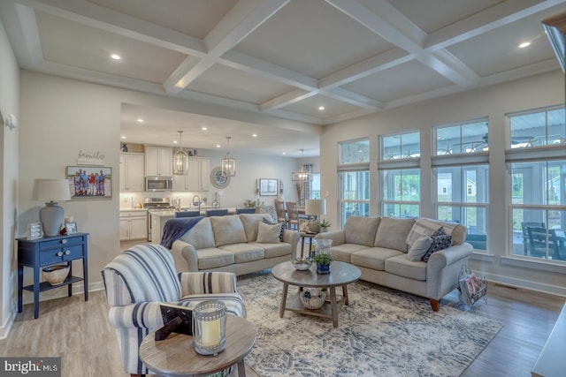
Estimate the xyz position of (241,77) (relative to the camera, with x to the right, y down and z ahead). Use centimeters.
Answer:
(-59, -159, 400)

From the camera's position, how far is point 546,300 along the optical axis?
11.2 feet

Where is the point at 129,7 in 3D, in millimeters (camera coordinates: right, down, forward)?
(-1370, -1618, 2502)

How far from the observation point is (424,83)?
432 centimetres

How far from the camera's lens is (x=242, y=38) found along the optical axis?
271cm

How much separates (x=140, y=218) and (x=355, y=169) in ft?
18.8

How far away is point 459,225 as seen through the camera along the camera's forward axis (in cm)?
364

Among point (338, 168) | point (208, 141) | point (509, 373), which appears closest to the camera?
point (509, 373)

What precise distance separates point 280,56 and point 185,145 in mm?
5650

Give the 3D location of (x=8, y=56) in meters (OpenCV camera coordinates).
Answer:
(-2.70, -1.30, 2.76)

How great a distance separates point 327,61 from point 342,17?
96 cm

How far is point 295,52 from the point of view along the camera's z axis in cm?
333

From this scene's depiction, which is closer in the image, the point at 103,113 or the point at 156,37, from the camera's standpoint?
the point at 156,37

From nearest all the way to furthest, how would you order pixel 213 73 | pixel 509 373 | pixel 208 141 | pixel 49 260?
pixel 509 373, pixel 49 260, pixel 213 73, pixel 208 141

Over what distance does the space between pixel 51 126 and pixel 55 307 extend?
7.31 ft

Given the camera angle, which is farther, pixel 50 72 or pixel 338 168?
pixel 338 168

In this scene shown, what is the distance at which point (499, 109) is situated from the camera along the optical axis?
4.08 metres

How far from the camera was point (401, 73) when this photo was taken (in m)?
3.96

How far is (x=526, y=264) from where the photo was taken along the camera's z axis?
3830 mm

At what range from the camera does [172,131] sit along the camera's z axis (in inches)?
247

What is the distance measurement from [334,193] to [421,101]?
8.45 feet

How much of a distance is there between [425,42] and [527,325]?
308 cm

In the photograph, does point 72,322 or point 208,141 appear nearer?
point 72,322
